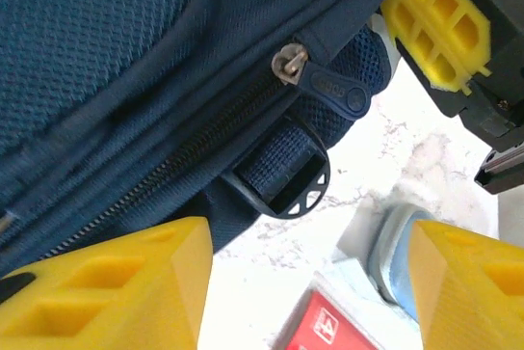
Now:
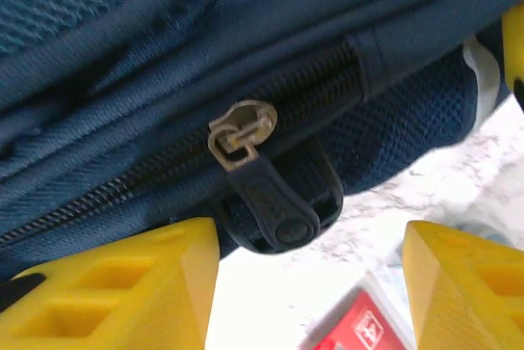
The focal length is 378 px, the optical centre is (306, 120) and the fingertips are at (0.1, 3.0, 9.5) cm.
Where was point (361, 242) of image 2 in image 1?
[305, 247]
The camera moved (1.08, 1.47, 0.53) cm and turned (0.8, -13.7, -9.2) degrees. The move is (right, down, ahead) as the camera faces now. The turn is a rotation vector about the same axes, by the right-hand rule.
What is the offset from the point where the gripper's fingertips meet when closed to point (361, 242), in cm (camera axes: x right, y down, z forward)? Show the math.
Match in image 1: (305, 247)
Lens distortion: small
Without the rotation = (305, 247) rotated by (-0.8, 13.7, 9.2) degrees = (375, 261)
Shift in y = 261 - 242 = 19 px
Pixels from centre = 261 - 120 = 141 px
Depth = (focal length * move down - pixels from centre * move ahead) / shift = (378 * 1.47 - 141 * 0.53) / 19 = (555.66 - 74.73) / 19 = 480.93 / 19 = 25.3 cm
Right of the camera = (x - centre x) * depth / focal length = (361 - 306) * 25.3 / 378 = 3.7 cm
Down from the camera = (y - centre y) * depth / focal length = (242 - 120) * 25.3 / 378 = 8.2 cm
Offset = (right, down, depth) - fingertips = (3.7, 8.2, 25.3) - (0.1, 3.0, 9.5) = (3.6, 5.2, 15.8) cm
Between the fingers? no
